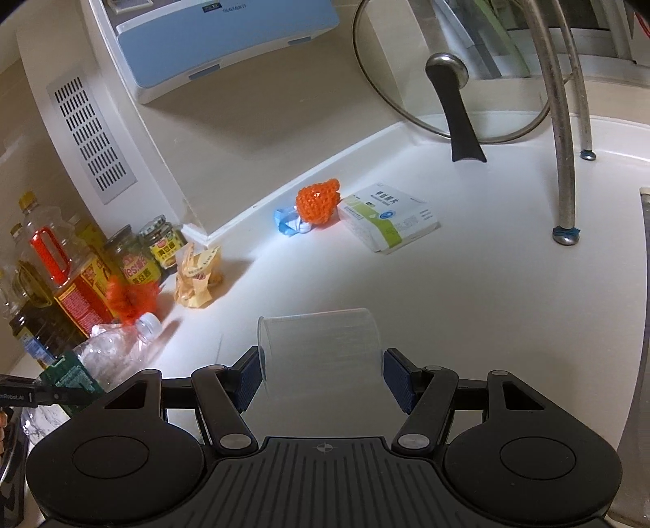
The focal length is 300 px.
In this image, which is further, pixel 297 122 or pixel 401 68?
pixel 401 68

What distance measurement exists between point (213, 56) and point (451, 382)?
368 millimetres

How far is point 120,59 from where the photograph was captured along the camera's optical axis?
0.209 metres

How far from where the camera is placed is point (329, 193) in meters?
0.382

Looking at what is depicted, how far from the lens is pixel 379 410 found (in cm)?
17.5

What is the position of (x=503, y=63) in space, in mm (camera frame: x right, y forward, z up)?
(324, 371, 389)

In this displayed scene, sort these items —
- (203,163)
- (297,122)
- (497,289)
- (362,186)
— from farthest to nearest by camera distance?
1. (362,186)
2. (297,122)
3. (203,163)
4. (497,289)

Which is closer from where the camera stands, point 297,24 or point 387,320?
point 387,320

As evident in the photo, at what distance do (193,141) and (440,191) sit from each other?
0.331m

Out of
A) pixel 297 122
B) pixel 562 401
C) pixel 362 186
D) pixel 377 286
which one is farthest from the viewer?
pixel 362 186

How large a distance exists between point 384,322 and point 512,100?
452 millimetres

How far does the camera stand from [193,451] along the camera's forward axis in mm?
51

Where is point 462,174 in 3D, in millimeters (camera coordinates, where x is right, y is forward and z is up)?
(199, 388, 152)

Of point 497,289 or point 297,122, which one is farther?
point 297,122

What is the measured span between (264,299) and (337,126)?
0.323m

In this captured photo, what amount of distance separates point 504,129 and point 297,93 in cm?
35.4

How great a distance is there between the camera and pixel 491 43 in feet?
1.162

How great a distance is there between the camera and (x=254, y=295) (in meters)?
0.343

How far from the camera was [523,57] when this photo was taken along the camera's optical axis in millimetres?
316

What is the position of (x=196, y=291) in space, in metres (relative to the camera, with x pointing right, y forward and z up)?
(-0.156, 0.354, -0.014)

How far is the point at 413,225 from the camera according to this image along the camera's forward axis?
296mm

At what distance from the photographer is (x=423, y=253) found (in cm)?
28.2

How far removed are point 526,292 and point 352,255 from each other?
18.5 centimetres
